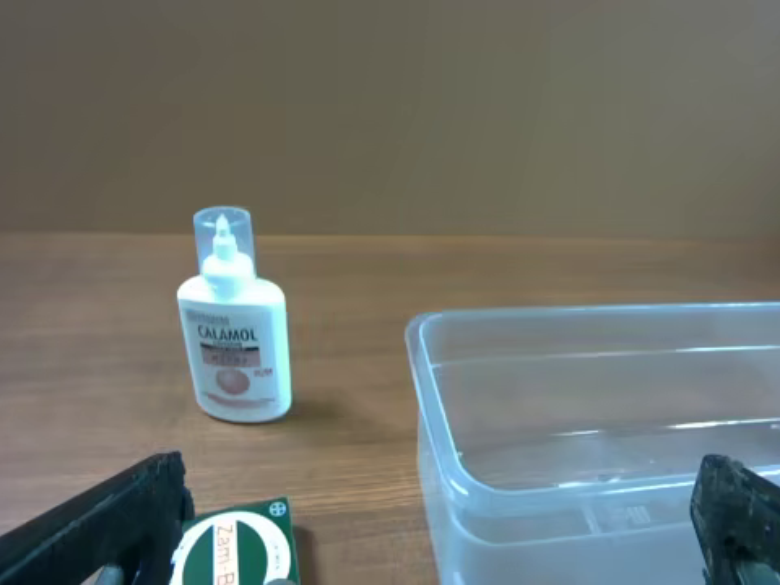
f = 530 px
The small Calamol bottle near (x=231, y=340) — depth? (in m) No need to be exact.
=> 0.31 meters.
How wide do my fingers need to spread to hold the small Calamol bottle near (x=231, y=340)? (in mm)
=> 61 millimeters.
